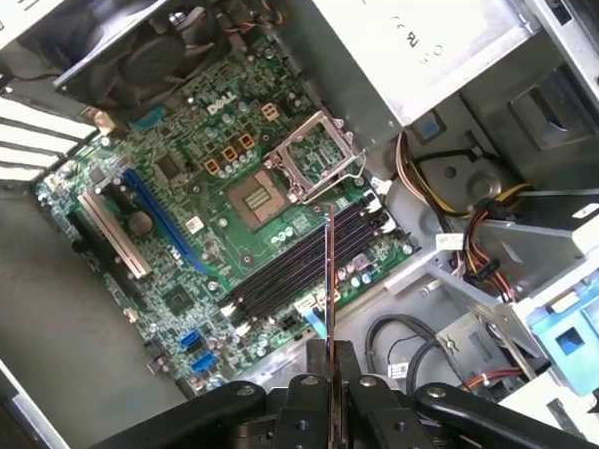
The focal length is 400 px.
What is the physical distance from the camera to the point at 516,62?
0.229m

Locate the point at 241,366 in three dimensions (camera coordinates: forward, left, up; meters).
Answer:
(0.354, 0.052, -0.128)

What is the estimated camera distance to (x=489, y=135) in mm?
338

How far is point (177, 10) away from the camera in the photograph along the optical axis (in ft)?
0.692

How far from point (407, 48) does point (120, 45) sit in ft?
0.482

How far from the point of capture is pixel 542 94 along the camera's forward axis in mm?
194

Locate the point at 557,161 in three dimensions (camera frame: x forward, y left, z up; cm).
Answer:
(26.1, -17.2, 4.2)

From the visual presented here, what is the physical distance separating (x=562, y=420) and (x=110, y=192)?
35.5 cm

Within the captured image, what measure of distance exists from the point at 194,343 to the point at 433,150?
0.885ft

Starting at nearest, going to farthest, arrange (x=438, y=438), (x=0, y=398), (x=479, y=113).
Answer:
(x=438, y=438) < (x=0, y=398) < (x=479, y=113)

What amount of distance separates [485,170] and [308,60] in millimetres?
180

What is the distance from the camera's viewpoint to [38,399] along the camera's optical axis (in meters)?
0.235

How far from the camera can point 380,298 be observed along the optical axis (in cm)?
36.0

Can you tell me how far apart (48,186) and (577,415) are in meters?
0.416

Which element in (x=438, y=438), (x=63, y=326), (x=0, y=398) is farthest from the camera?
(x=63, y=326)

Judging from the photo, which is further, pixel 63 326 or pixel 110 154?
pixel 110 154

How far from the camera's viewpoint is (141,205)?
0.345 metres

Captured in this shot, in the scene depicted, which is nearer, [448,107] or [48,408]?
[48,408]

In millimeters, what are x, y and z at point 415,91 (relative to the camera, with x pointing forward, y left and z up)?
(194, -57, 65)

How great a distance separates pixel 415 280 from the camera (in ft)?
1.141

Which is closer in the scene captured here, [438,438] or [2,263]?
[438,438]

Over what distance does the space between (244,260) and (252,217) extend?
0.126 feet

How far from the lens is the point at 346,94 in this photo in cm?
25.3
